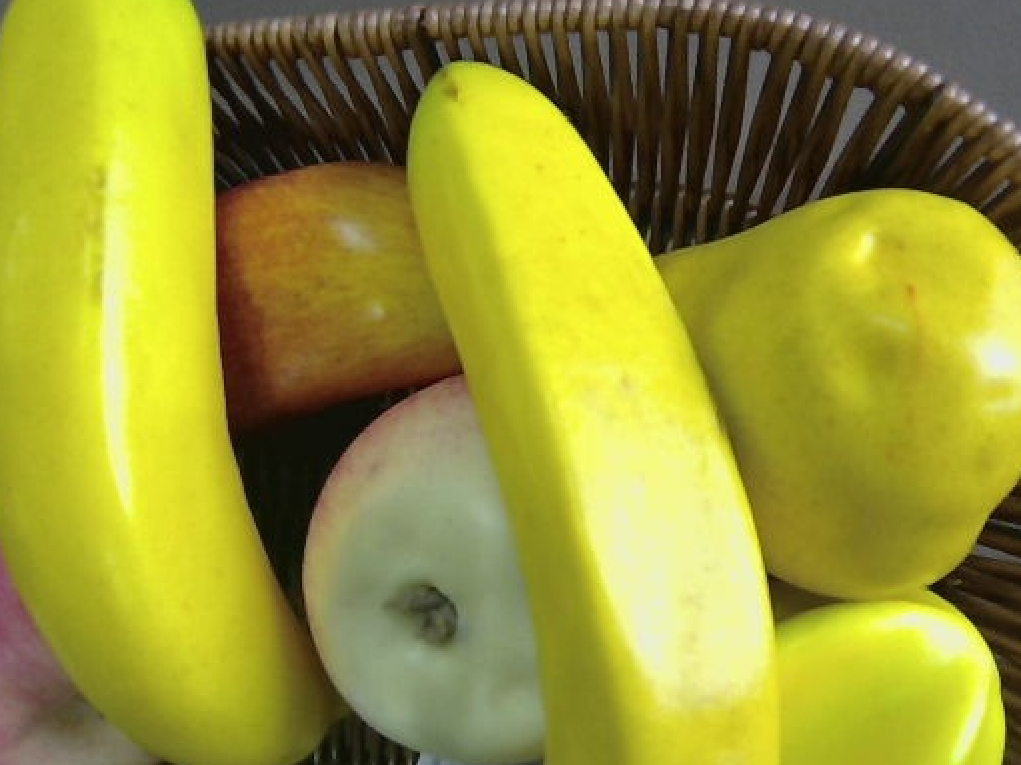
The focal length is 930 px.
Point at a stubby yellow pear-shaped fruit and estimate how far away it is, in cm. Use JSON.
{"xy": [877, 341], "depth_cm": 14.8}
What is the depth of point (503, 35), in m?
0.195
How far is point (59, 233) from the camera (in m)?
0.160
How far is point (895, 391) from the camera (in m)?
0.147
